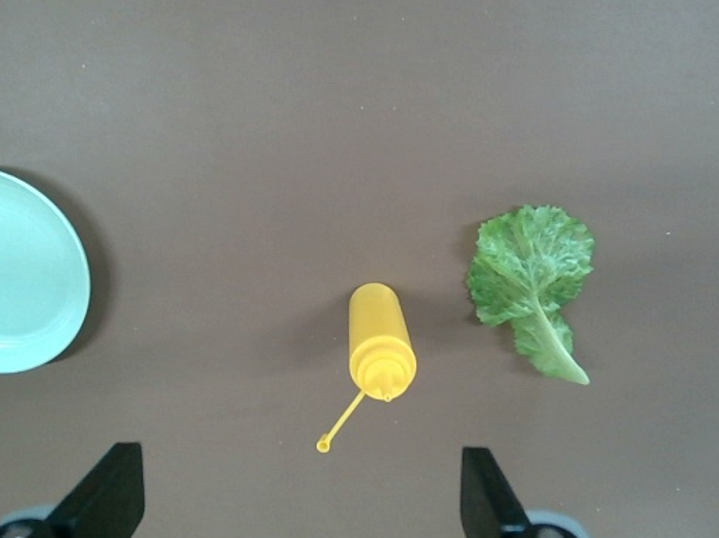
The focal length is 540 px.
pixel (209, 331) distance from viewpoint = 526 mm
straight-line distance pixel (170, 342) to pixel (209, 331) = 42 mm
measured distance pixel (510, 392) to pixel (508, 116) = 269 mm
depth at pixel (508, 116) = 474 mm
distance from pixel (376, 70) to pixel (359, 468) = 396 mm
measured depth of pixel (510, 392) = 551 mm
